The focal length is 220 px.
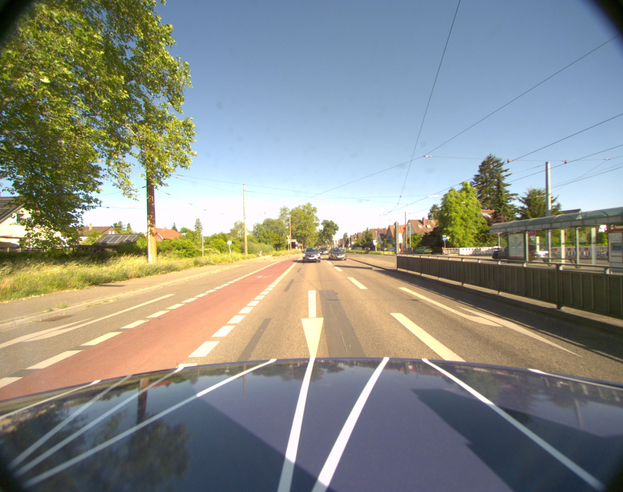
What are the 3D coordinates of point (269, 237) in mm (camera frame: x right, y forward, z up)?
(-11649, 58605, 2885)

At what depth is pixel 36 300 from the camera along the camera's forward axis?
23.3 feet

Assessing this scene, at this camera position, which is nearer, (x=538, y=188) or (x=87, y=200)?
(x=87, y=200)

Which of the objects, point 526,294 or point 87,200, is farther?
point 87,200

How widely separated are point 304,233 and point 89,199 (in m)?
65.0

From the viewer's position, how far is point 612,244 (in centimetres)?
1014

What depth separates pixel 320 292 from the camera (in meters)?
7.99

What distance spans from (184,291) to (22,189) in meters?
11.6

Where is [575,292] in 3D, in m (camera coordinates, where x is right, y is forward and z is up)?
(5.07, 4.21, -0.85)

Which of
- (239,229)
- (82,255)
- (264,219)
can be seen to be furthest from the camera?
(239,229)

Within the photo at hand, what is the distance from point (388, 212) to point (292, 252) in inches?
1127

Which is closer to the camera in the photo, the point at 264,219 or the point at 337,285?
the point at 337,285

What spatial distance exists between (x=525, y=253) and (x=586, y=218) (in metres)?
4.86

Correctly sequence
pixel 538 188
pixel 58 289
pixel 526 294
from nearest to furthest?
pixel 526 294 → pixel 58 289 → pixel 538 188

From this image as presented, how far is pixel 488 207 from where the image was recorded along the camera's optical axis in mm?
64763

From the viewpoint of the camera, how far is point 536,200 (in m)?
42.1

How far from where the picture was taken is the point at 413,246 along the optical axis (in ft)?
192

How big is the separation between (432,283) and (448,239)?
35.4m

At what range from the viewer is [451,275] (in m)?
7.97

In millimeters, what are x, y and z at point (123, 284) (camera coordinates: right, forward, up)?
(-8794, 10176, -1675)

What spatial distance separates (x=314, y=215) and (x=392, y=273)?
222ft

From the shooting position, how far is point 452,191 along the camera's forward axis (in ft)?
125

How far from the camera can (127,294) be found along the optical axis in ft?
26.9
